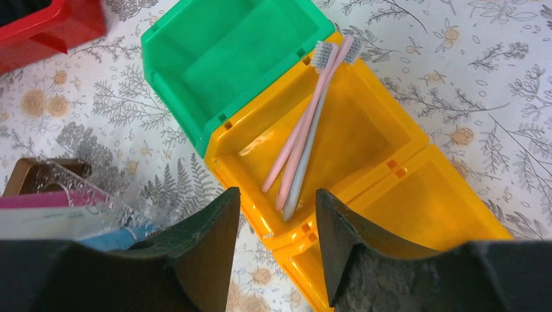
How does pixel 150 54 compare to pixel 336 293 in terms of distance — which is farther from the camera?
pixel 150 54

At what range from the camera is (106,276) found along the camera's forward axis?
0.135 feet

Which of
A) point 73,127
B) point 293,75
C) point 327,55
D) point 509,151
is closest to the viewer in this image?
point 327,55

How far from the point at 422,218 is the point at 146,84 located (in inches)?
14.12

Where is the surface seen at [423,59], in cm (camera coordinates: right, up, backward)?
(15.3, 10.6, -29.6)

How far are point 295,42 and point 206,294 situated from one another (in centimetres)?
29.0

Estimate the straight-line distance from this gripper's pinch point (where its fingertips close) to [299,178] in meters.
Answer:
0.14

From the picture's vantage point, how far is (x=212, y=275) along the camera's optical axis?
0.09 meters

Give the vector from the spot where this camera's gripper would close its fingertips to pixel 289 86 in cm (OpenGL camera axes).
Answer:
(1.1, 8.3, -9.9)

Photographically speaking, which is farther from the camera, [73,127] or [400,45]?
[73,127]

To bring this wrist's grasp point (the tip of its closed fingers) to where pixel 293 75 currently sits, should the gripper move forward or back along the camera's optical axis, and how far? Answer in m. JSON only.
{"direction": "forward", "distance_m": 0.092}

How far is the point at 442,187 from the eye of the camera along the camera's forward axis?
22.5cm

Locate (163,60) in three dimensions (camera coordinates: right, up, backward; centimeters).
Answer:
(-12.6, 10.8, -30.6)

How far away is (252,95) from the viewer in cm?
24.8

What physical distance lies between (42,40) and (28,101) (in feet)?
0.35

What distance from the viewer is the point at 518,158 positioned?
27.8 centimetres

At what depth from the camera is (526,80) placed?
0.911 feet

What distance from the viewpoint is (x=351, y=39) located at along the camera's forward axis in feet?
0.70

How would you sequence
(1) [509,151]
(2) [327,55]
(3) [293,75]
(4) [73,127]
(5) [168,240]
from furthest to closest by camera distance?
1. (4) [73,127]
2. (1) [509,151]
3. (3) [293,75]
4. (2) [327,55]
5. (5) [168,240]

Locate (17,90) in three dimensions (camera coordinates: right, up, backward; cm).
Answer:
(-36.6, 9.7, -39.1)

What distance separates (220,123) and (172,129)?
12.3 cm

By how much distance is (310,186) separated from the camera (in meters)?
0.31

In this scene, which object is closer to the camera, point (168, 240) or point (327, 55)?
point (168, 240)

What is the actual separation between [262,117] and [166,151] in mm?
146

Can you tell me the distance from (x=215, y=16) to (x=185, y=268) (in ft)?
1.00

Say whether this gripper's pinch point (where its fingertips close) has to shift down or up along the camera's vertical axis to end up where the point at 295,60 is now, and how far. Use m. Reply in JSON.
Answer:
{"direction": "up", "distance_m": 0.103}

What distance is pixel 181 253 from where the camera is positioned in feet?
0.21
